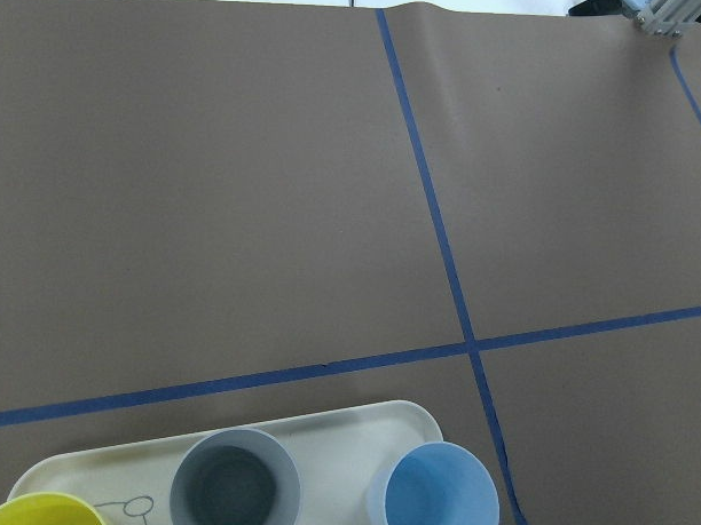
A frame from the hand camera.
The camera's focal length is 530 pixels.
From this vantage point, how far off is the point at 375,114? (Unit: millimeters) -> Approx. 549 mm.
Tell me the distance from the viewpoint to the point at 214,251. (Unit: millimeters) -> Approx. 453 mm.
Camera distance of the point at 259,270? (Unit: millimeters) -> Approx. 455 mm.
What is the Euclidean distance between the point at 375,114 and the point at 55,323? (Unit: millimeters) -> Approx. 350 mm.
